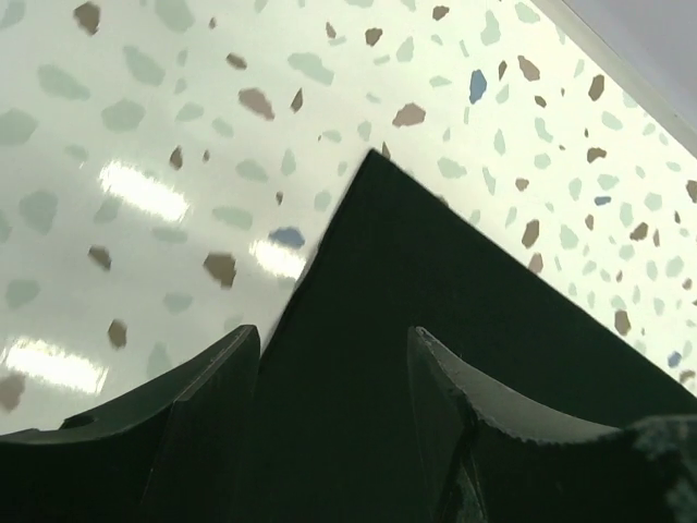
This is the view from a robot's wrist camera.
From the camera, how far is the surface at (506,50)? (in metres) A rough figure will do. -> I'd say 0.27 m.
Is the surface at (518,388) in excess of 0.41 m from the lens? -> Nope.
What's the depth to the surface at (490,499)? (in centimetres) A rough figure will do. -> Estimated at 6 cm.
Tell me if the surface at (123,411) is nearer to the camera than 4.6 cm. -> Nope.
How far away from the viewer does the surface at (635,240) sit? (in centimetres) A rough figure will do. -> I'd say 32 cm.
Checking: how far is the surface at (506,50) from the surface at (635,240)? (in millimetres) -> Somewhere around 174 mm.
